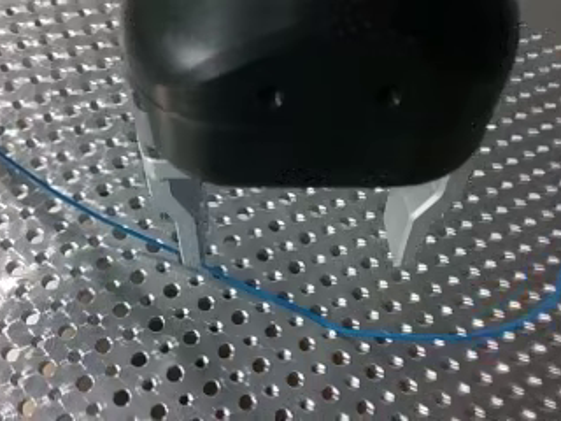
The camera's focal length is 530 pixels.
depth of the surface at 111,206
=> 11.9in.
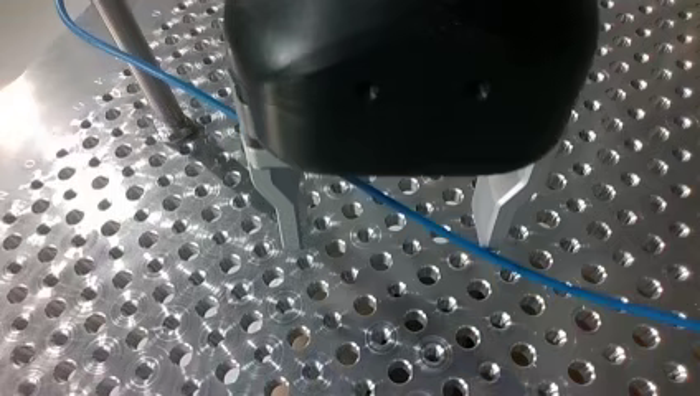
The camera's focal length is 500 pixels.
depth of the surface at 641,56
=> 10.2in.
